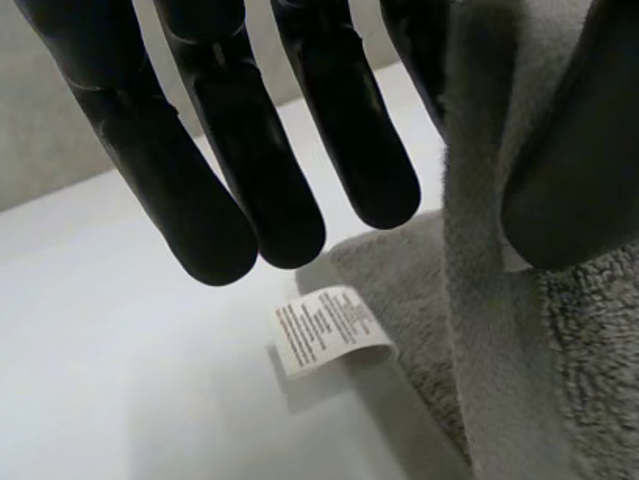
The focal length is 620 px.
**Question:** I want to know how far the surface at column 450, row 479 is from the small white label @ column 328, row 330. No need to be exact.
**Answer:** 9 cm

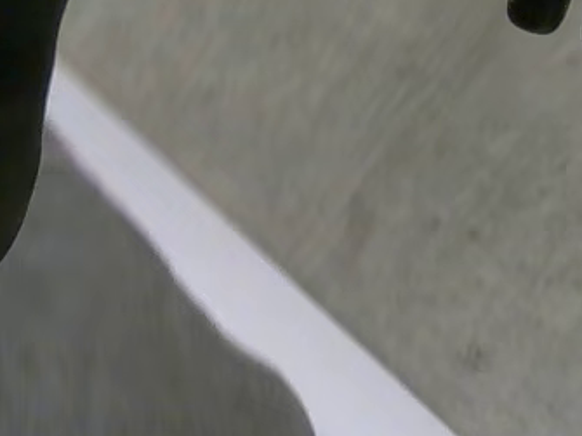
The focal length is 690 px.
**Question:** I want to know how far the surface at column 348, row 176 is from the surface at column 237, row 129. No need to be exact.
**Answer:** 15 cm

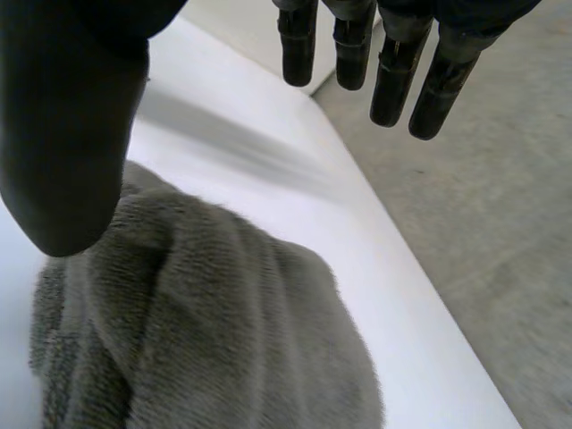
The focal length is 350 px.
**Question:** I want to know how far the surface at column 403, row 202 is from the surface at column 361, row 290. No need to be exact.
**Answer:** 33 cm

